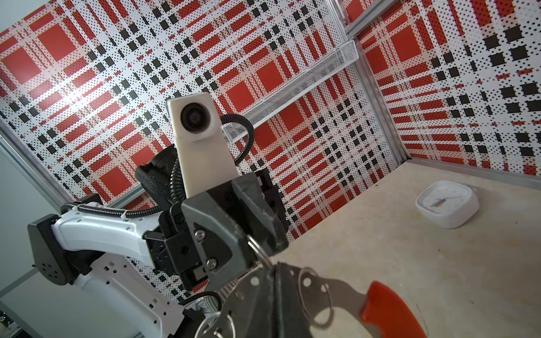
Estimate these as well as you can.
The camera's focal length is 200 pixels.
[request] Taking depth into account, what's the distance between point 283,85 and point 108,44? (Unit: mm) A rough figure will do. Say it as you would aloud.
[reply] Five hundred twenty-eight millimetres
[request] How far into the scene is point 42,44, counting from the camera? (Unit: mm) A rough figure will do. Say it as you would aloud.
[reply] Five hundred sixty-nine millimetres
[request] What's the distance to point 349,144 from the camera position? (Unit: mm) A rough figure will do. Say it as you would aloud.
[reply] Seven hundred thirty millimetres
